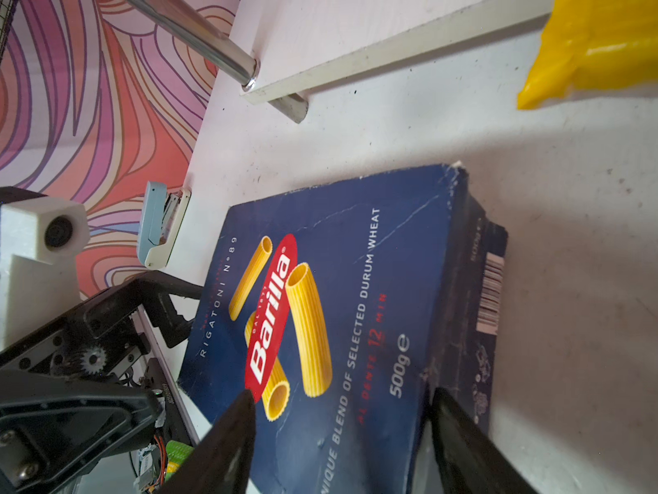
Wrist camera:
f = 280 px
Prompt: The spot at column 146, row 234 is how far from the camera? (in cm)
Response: 50.7 centimeters

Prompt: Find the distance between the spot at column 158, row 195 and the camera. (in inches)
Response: 19.5 inches

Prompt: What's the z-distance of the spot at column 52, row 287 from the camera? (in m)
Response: 0.186 meters

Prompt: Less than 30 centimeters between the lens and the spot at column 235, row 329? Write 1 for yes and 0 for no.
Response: 1

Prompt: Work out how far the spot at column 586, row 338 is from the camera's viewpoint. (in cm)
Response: 11.7 centimeters

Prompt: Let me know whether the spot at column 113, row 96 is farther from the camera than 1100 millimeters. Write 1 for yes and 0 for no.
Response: 0

